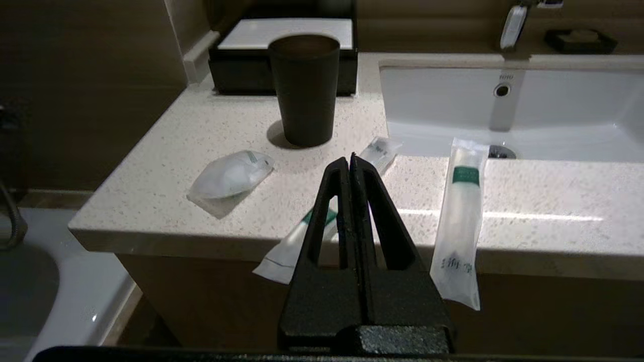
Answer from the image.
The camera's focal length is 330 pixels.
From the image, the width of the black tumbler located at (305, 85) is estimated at 6.5 cm.
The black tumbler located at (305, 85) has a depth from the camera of 33.2 cm.
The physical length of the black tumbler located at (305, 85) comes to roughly 12.5 cm.
